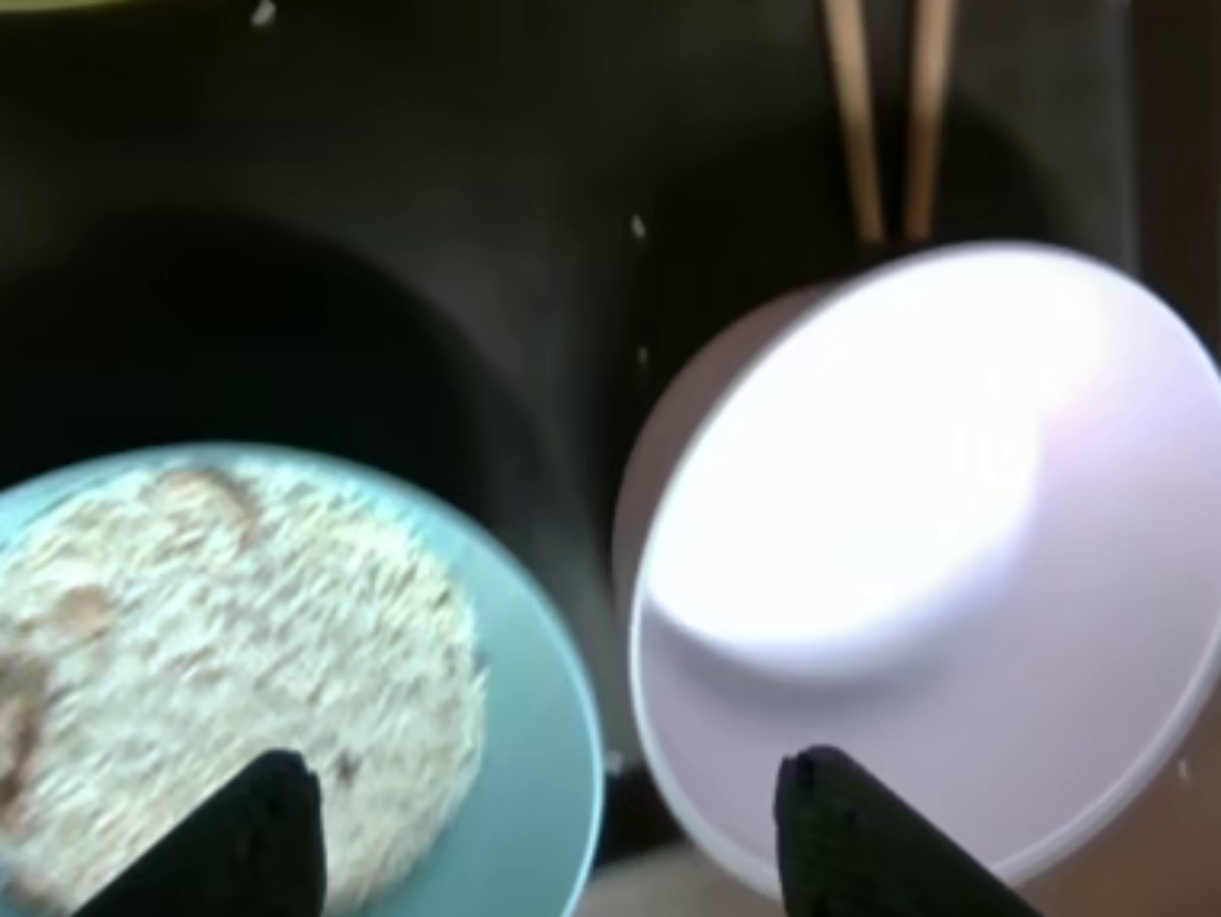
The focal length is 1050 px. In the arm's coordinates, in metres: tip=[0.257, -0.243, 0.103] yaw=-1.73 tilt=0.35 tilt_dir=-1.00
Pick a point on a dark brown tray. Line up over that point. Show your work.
Dark brown tray: pixel (469, 210)
Going straight down, the gripper lands at: (397, 516)
Offset right in the picture ~ 0.015 m
Offset up in the picture ~ 0.052 m
Picture right, in the arm's axes = (cos(yaw), sin(yaw)) = (cos(-1.73), sin(-1.73)) = (-0.159, -0.987)
Picture up, in the arm's axes = (-sin(yaw), cos(yaw)) = (0.987, -0.159)
Move = offset right * picture right + offset up * picture up = 0.015 * (-0.159, -0.987) + 0.052 * (0.987, -0.159) = (0.049, -0.023) m
Goal = tip + move = (0.257, -0.243) + (0.049, -0.023) = (0.306, -0.266) m
Length of the move = sqrt(0.049**2 + (-0.023)**2) = 0.054 m
Already lined up (within 0.02 m)? 0.054 >= 0.02, so no
